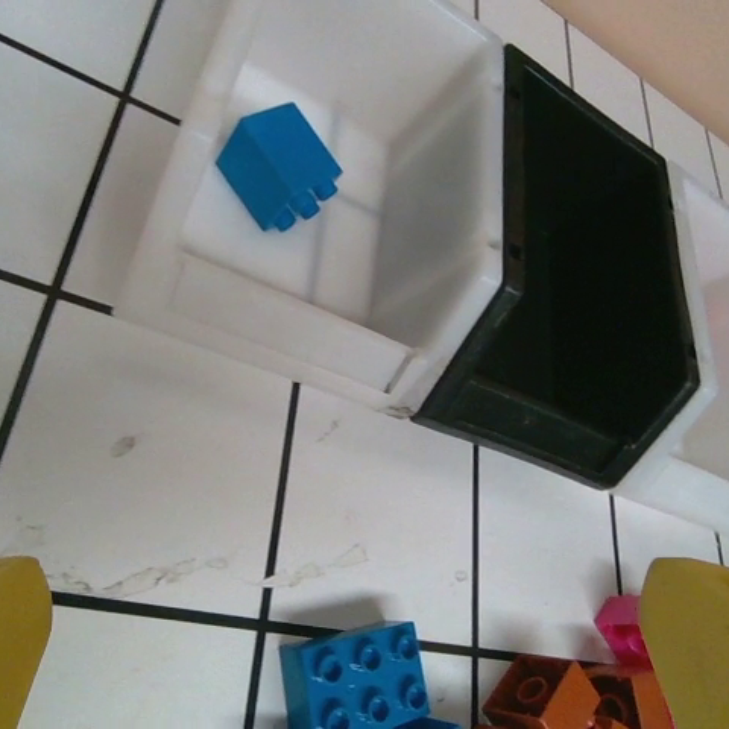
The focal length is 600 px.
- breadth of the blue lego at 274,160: 4 centimetres
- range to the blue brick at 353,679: 20 centimetres
